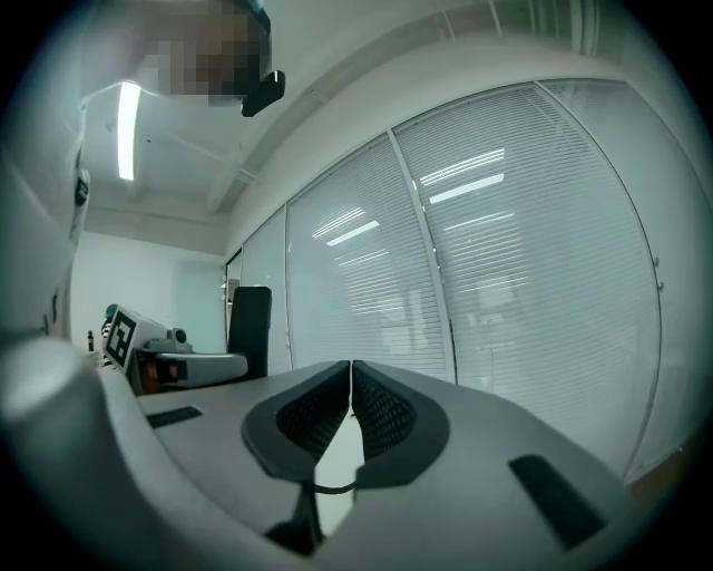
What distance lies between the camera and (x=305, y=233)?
1227 mm

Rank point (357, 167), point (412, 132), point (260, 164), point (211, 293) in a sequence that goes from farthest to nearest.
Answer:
point (211, 293) → point (260, 164) → point (357, 167) → point (412, 132)

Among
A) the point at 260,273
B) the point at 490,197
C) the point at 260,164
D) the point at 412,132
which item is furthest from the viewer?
the point at 260,164

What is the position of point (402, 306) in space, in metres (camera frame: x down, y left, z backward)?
(0.114, -0.213, -0.771)

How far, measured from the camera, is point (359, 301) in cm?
90.5

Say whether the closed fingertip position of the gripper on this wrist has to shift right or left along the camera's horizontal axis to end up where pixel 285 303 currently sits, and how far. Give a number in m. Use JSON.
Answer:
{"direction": "left", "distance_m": 0.554}

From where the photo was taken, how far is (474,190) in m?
0.611

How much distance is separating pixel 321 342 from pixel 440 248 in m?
0.867

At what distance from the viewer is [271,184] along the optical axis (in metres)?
1.705

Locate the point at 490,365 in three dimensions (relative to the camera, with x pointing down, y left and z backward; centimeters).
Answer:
(33.0, -52.8, -52.3)

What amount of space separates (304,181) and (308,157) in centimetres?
29.0

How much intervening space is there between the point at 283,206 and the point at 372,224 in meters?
1.040

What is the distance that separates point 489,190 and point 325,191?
3.454 feet

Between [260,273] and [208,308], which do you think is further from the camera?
[208,308]

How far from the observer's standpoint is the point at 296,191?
4.370 ft

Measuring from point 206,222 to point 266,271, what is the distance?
229.6 centimetres

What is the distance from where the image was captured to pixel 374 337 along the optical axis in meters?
0.831

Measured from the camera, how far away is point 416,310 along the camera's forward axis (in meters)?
0.735

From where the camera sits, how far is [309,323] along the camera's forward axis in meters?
1.096

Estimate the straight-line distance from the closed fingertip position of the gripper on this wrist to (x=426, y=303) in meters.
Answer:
0.683

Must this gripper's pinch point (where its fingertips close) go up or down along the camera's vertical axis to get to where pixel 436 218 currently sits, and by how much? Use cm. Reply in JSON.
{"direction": "up", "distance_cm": 34.9}

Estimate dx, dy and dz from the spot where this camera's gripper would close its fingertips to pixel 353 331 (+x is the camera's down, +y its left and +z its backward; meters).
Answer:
(0.222, 0.013, -0.797)

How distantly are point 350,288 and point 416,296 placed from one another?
0.370 metres

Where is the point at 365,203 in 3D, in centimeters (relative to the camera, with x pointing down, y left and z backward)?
(-46.8, -5.2, -95.1)

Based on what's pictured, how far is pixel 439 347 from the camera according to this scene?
2.155 ft

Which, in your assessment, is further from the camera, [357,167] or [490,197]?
[357,167]

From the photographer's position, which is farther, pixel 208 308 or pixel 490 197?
pixel 208 308
